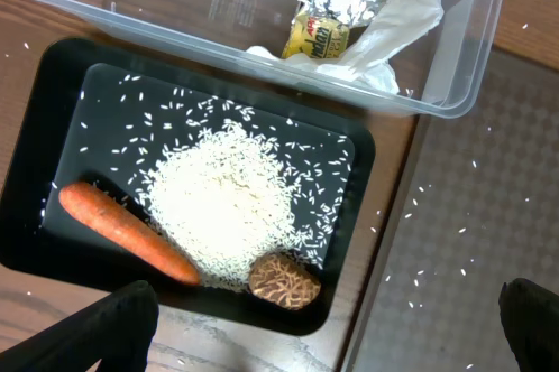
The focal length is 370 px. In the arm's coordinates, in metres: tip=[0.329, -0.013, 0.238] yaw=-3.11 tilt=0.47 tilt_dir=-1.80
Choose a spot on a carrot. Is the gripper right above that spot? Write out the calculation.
Carrot: pixel (94, 210)
Going straight down, the gripper lands at: (295, 205)
Offset right in the picture ≈ -0.165 m
Offset up in the picture ≈ -0.001 m
Picture right, in the arm's axes = (cos(yaw), sin(yaw)) = (cos(-3.11), sin(-3.11)) = (-1.000, -0.032)
Picture up, in the arm's axes = (-sin(yaw), cos(yaw)) = (0.032, -1.000)
Move = offset right × picture right + offset up × picture up = -0.165 × (-1.000, -0.032) + (-0.001) × (0.032, -1.000) = (0.165, 0.006) m
Goal = tip + move = (0.329, -0.013) + (0.165, 0.006) = (0.494, -0.007) m
Distance to move = √(0.165² + 0.006²) = 0.165 m
Lined up (within 0.02 m)? 0.165 ≥ 0.02, so no
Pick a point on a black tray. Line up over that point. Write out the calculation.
Black tray: pixel (44, 244)
Going straight down, the gripper lands at: (295, 205)
Offset right in the picture ≈ -0.220 m
Offset up in the picture ≈ -0.034 m
Picture right, in the arm's axes = (cos(yaw), sin(yaw)) = (cos(-3.11), sin(-3.11)) = (-1.000, -0.032)
Picture up, in the arm's axes = (-sin(yaw), cos(yaw)) = (0.032, -1.000)
Move = offset right × picture right + offset up × picture up = -0.220 × (-1.000, -0.032) + (-0.034) × (0.032, -1.000) = (0.219, 0.041) m
Goal = tip + move = (0.329, -0.013) + (0.219, 0.041) = (0.548, 0.028) m
Distance to move = √(0.219² + 0.041²) = 0.223 m
Lined up before moving (within 0.02 m)? 0.223 ≥ 0.02, so no
